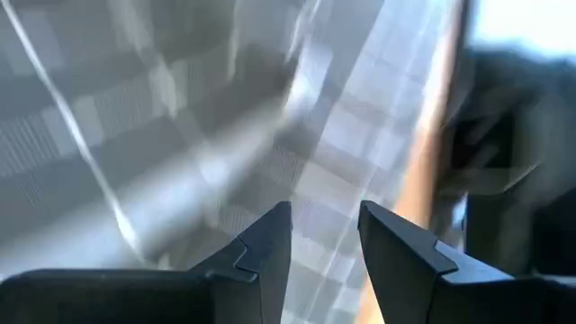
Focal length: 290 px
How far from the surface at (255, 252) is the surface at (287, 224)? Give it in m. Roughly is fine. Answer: That's roughly 0.02m.
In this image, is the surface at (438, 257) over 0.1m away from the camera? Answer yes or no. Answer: No
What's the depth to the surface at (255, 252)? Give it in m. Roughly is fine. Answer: I'd say 0.07m.
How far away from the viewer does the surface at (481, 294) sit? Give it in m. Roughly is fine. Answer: About 0.04m.
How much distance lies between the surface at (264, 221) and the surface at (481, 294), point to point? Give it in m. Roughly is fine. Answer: Looks like 0.06m.
